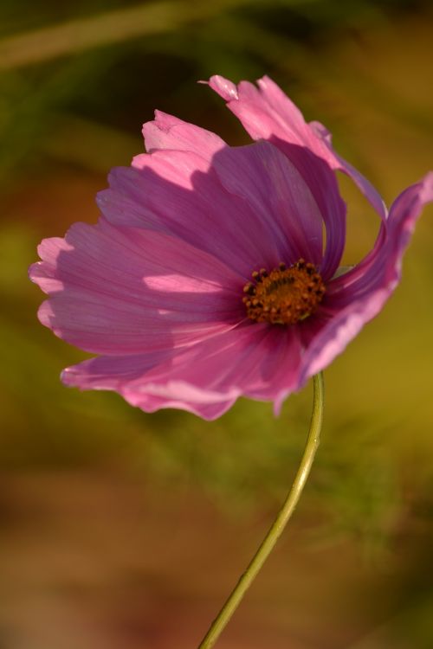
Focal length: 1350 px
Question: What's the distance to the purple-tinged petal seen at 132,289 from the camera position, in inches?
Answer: The depth is 8.6 in.

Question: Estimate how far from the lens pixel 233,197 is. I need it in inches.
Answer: The camera is 8.7 in from pixel 233,197.

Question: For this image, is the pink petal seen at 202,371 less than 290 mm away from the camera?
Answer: yes

